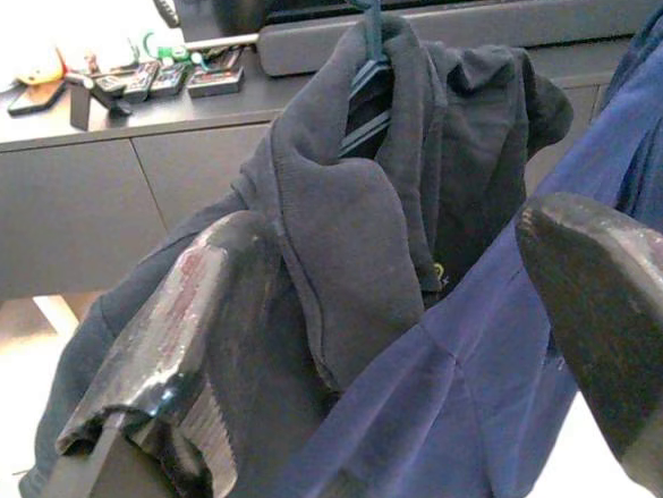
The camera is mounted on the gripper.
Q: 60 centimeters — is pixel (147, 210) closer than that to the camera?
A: No
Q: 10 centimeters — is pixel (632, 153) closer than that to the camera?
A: No
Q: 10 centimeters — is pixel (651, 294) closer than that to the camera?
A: Yes
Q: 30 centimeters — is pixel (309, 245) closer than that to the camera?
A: Yes
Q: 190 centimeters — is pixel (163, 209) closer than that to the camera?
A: Yes
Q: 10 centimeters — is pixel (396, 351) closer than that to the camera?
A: No
